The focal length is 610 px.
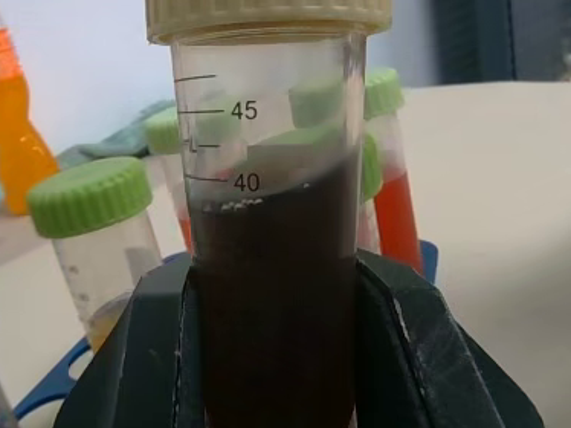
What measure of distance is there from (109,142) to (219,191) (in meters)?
0.64

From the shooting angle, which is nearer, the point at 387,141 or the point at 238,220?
the point at 238,220

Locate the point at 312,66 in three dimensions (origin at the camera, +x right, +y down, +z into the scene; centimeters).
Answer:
(0.3, -1.9, 7.8)

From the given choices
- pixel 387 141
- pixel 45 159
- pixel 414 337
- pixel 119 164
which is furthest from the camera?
pixel 45 159

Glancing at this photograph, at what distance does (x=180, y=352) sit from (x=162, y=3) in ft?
0.14

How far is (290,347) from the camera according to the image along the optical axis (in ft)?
0.27

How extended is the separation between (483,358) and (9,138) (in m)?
0.58

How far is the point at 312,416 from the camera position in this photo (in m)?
0.09

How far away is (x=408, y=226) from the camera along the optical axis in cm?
21.0

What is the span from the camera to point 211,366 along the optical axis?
0.09 m

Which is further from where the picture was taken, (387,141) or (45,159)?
(45,159)

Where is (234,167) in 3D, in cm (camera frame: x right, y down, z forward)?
(-0.7, -0.6, 7.9)

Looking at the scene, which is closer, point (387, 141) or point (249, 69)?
point (249, 69)

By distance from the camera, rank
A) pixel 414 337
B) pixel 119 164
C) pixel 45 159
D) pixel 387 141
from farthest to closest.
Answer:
pixel 45 159 > pixel 387 141 > pixel 119 164 > pixel 414 337

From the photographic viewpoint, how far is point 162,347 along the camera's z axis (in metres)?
0.07

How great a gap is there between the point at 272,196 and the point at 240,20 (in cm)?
2.2

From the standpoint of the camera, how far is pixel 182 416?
6.3 centimetres

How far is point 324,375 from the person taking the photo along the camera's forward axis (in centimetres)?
8.4

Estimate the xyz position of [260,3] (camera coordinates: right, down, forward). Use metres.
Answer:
(-0.003, -0.025, 0.071)

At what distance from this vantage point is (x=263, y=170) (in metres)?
0.08

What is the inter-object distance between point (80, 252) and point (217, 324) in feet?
0.28

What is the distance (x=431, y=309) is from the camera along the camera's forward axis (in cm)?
7.7
